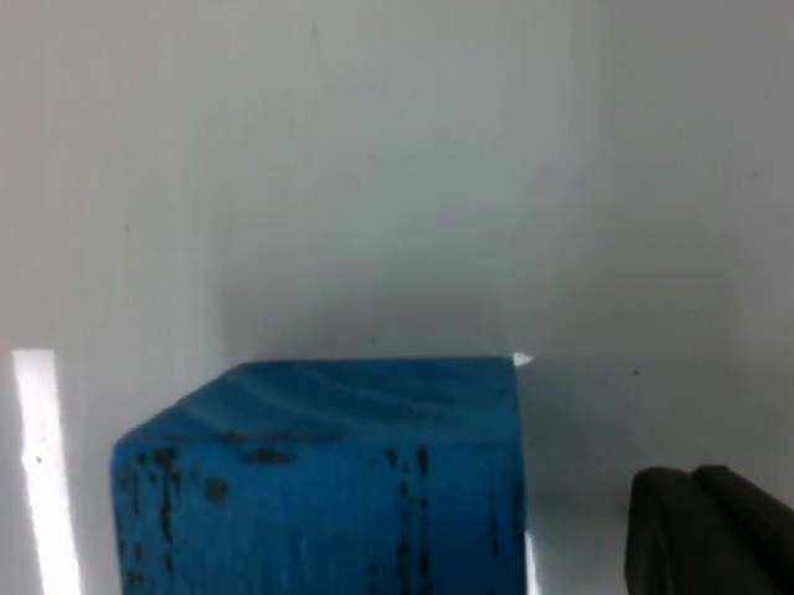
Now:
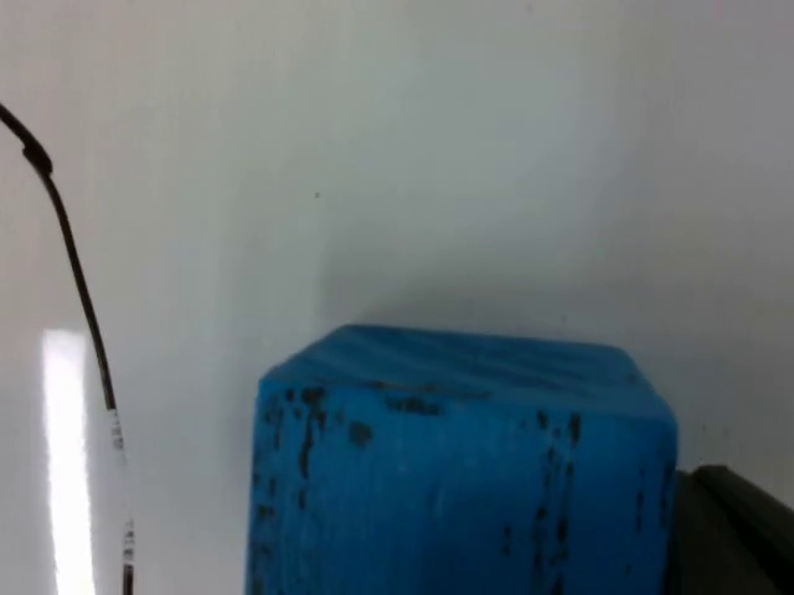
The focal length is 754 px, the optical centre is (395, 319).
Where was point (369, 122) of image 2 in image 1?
[177, 146]
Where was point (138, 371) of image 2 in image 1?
out of view
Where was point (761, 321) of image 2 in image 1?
[561, 325]
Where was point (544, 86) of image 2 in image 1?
[341, 104]
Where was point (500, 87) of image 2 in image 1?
[300, 107]
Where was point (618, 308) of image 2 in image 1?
[428, 318]
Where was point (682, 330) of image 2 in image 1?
[490, 337]
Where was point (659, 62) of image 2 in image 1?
[448, 77]
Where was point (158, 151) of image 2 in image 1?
out of view
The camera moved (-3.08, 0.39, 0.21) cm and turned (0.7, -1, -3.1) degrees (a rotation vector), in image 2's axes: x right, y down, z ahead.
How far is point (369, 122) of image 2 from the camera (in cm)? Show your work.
In image 1: (177, 146)
Lens distortion: small
Corrected for the turn = (177, 146) rotated by (-0.7, 1, 3.1) degrees = (201, 145)
Disparity in x = 201 - 369 = -168 px
Pixels from centre = 201 - 395 = -194 px
Depth = (focal length · move right - pixels from centre · move ahead) / disparity = (754 · (-3.08) - (-194) · 0.21) / (-168) = (-2322.32 - (-40.74)) / (-168) = -2281.58 / (-168) = 13.6 cm
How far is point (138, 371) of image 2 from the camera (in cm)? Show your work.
In image 1: out of view, so can't triangulate
Depth by eye ≈ 15.0 cm
